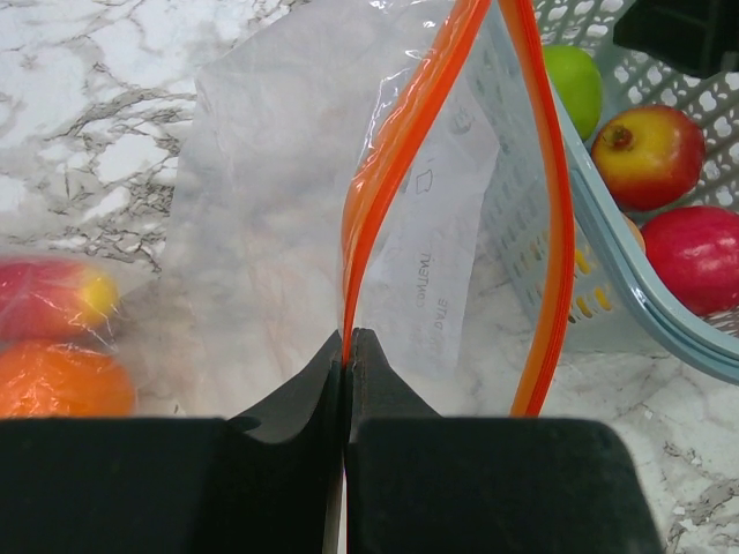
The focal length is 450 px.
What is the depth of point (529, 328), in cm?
34.8
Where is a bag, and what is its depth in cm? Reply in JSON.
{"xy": [289, 173], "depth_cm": 36.7}
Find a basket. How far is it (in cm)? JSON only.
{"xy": [640, 308], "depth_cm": 18.6}
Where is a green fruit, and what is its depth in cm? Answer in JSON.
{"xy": [570, 68], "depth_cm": 32.5}
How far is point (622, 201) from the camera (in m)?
0.331
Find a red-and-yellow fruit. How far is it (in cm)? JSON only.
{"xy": [648, 152], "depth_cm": 30.9}
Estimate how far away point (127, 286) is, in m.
0.343
